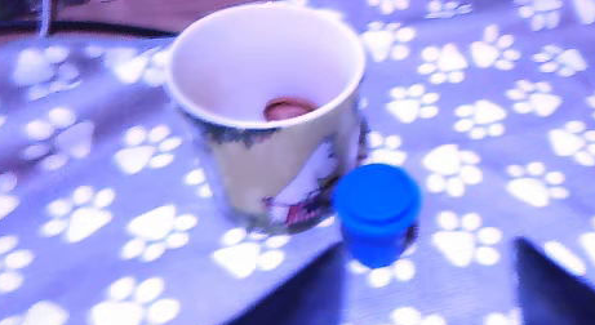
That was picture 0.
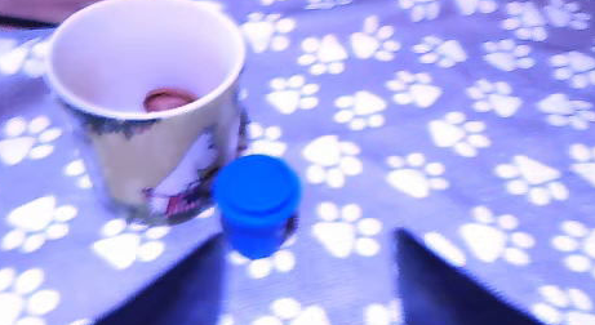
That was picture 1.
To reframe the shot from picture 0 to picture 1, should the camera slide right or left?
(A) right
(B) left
(A)
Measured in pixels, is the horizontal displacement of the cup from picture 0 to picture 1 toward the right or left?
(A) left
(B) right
(A)
